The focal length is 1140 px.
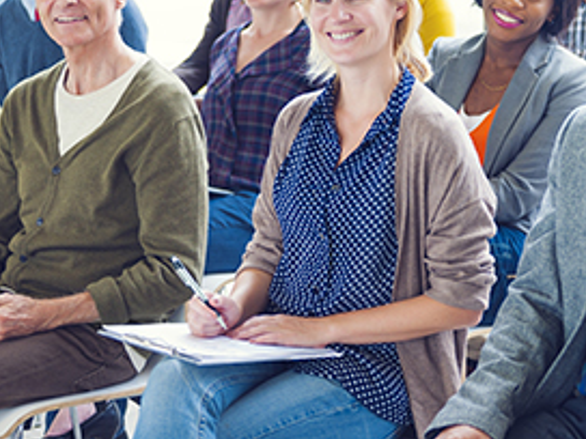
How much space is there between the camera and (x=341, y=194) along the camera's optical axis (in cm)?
201

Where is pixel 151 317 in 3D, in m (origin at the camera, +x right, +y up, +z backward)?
(-0.27, -0.19, -2.31)

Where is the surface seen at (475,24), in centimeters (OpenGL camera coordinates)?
(75, 80, -466)

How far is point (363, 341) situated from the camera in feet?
6.34

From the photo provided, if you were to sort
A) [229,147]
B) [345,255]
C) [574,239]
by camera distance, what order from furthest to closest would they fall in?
[229,147] > [345,255] > [574,239]

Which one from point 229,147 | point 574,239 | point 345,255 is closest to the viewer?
point 574,239

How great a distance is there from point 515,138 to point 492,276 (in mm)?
776

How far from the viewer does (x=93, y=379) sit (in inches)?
89.3

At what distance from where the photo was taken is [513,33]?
2.75 metres

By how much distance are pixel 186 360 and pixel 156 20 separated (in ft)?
13.7

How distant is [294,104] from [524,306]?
669 mm

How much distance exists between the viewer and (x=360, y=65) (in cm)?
207

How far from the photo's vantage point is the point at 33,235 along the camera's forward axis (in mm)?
2433

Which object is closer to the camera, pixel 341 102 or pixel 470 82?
pixel 341 102

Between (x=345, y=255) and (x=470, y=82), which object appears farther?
(x=470, y=82)

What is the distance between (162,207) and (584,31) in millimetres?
1498

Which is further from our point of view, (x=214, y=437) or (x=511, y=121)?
(x=511, y=121)

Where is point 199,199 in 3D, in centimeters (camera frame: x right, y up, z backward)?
(-18, 4, -231)

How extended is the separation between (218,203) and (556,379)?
1552mm

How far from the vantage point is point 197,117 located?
238cm

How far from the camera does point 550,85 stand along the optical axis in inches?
105

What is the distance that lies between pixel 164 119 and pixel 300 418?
2.44 feet

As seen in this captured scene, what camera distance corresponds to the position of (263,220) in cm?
220
